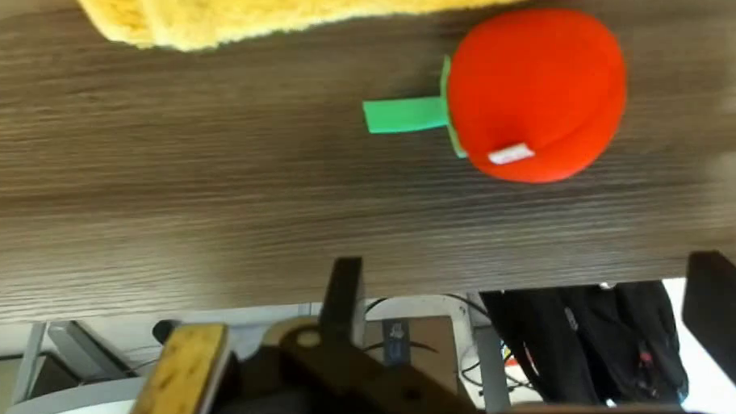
Question: Pixel 675,247 from the red ball-like toy @ 541,94, distance? Report lengths in millimetres.
Answer: 139 millimeters

Question: Pixel 220,264 from pixel 339,239, distance? Report lengths in millimetres.
Answer: 57 millimeters

Question: Pixel 148,148 from pixel 196,173, distance? Report lengths in millimetres.
Answer: 19 millimeters

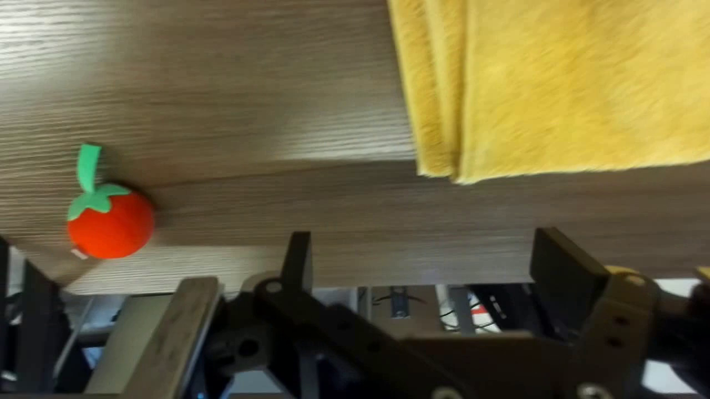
Question: The towel @ 566,89 from pixel 200,114, distance? Report lengths in millimetres.
Answer: 213 millimeters

Question: Pixel 594,189 from pixel 223,365, distance? Report lengths in millimetres.
Answer: 272 millimeters

Question: Pixel 558,201 from pixel 667,144, distance? Report lengths in millimetres.
Answer: 72 millimeters

